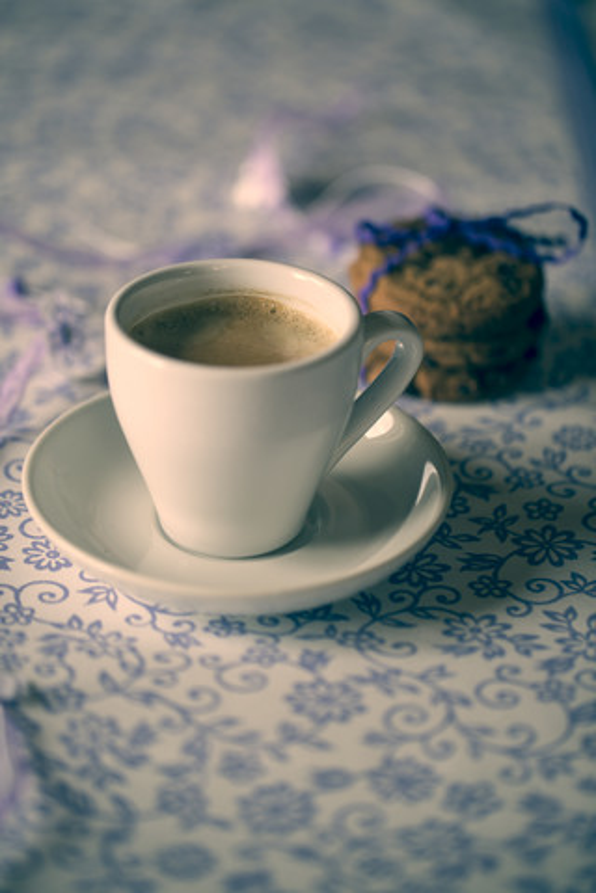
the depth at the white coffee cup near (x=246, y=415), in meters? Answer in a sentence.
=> The white coffee cup near (x=246, y=415) has a depth from the camera of 0.387 m.
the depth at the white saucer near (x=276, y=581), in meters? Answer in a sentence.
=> The white saucer near (x=276, y=581) has a depth from the camera of 0.412 m.
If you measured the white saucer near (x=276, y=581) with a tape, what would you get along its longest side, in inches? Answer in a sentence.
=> Judging from the image, the white saucer near (x=276, y=581) is about 4.5 in long.
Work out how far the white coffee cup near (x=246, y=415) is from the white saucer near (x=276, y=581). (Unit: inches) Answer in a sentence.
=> distance from the white coffee cup near (x=246, y=415) to the white saucer near (x=276, y=581) is roughly 2.0 in
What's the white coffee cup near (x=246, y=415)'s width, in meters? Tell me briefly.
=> The white coffee cup near (x=246, y=415) is roughly 0.073 m across.
